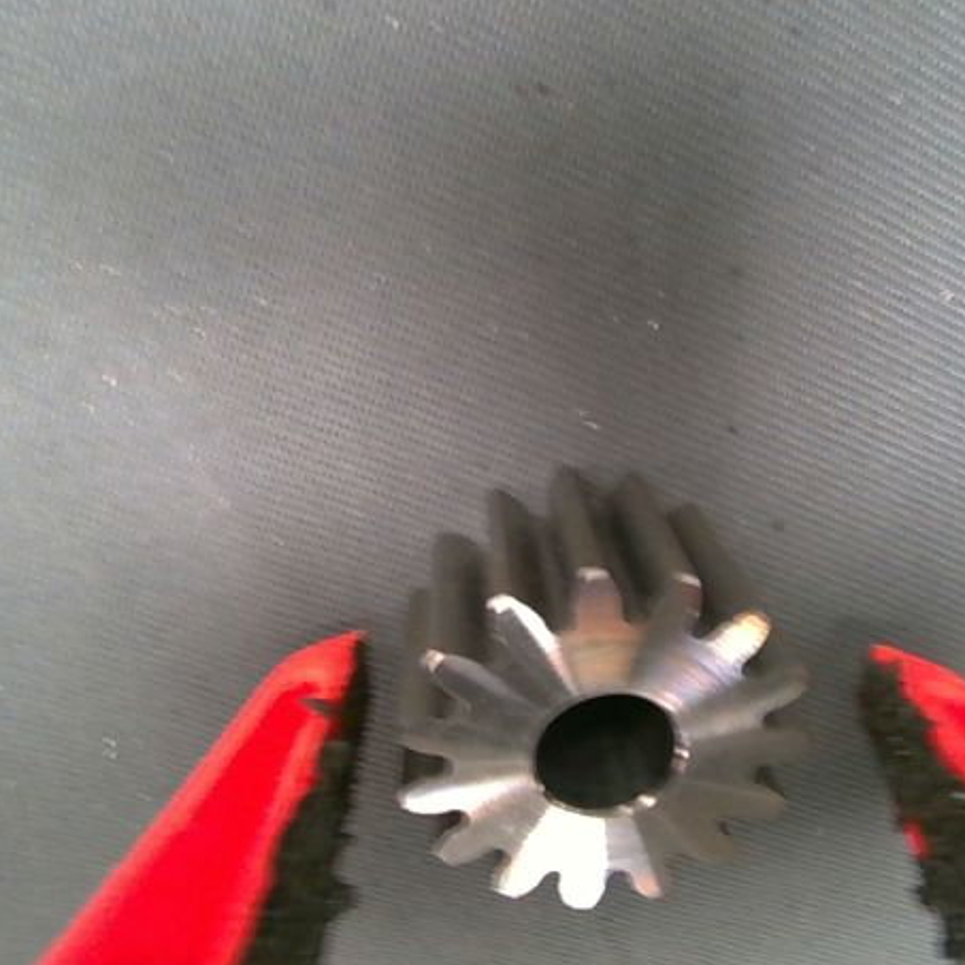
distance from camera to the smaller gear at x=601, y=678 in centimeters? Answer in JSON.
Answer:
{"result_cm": 7.8}
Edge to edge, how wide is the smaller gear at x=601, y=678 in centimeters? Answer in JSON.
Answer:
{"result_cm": 4.0}
